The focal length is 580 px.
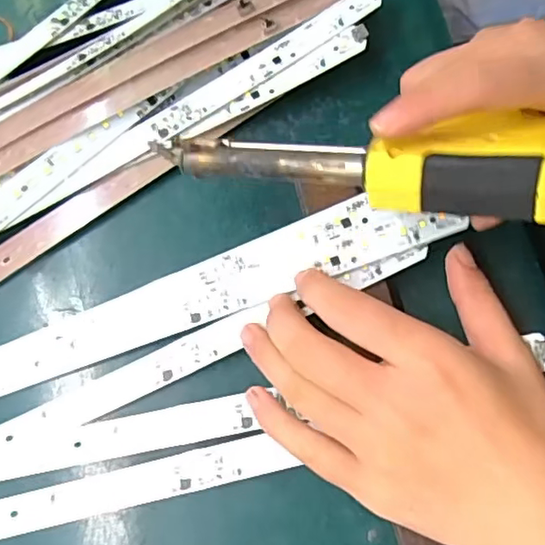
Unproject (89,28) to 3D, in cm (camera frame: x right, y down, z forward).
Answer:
(-10.9, -14.7, 33.9)

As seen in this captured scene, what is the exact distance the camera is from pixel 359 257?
0.286 meters

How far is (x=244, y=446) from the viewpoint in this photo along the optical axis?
286 millimetres

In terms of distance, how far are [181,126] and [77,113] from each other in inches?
2.23

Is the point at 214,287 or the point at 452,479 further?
the point at 214,287

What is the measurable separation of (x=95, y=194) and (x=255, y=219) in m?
0.089

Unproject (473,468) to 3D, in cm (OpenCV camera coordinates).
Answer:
(7.3, 7.0, 21.9)

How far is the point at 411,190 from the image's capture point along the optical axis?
228 millimetres

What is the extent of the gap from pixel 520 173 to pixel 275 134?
0.519ft

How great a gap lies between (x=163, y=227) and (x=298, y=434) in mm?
138

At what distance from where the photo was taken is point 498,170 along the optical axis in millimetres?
213

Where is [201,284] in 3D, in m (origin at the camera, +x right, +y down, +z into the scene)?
(-0.036, 0.004, 0.298)

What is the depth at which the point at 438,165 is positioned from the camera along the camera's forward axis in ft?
0.716

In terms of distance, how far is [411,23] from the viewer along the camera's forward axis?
34.1 cm

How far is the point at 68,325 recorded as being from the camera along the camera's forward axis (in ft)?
1.013

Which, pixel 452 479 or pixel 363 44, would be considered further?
pixel 363 44

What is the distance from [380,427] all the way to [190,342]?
109mm

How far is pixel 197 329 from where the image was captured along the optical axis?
29.8 cm

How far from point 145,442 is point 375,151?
6.97 inches

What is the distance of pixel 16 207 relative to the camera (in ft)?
1.041
